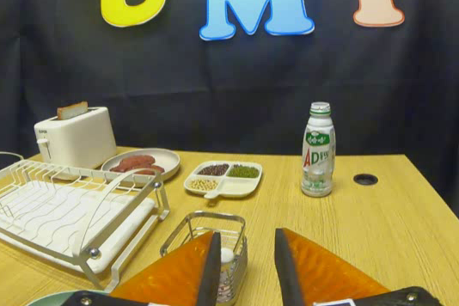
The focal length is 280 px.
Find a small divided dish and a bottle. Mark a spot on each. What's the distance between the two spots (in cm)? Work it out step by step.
Small divided dish: pixel (234, 187), depth: about 54.7 cm
Bottle: pixel (318, 142), depth: about 48.3 cm
Gap across the image: about 18.6 cm
Depth gap = 54.7 - 48.3 = 6.4 cm
Straight-line distance = sqrt(gap across the image^2 + depth gap^2) = sqrt(18.6^2 + 6.4^2) = 19.7 cm
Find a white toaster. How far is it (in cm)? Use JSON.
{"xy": [77, 144], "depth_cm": 59.9}
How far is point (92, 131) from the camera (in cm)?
65.8
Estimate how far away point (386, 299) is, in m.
0.062
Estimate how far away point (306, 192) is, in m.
0.514
